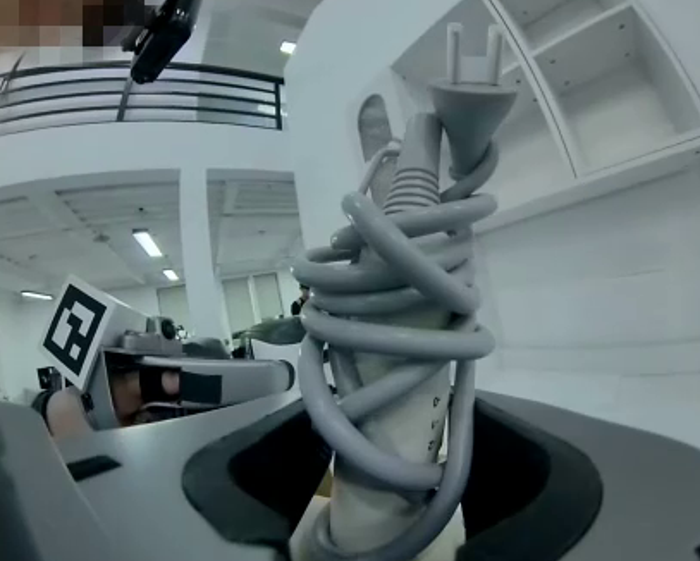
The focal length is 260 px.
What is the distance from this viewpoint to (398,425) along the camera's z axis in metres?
0.08

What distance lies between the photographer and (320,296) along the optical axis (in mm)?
86

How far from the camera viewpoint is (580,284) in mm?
553

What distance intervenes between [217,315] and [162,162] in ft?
3.98

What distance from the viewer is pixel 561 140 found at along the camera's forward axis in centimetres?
37.2

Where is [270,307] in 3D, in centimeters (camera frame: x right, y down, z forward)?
(-117.0, 39.5, 383.2)

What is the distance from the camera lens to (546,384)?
0.58m

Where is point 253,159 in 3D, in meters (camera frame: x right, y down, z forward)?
(-0.828, -0.995, 2.024)

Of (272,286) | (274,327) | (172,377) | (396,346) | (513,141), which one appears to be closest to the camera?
(396,346)

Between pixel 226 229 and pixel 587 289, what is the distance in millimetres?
3656

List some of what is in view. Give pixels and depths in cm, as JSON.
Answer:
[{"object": "handle", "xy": [377, 493], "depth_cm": 8.2}]

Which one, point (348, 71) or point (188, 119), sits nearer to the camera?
point (348, 71)

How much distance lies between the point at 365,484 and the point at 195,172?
2.27 meters

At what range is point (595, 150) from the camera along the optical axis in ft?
1.47

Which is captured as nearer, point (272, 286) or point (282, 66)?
point (282, 66)

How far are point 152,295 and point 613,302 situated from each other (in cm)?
485.6

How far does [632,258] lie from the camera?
1.387 feet

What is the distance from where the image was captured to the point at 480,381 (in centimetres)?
73.2
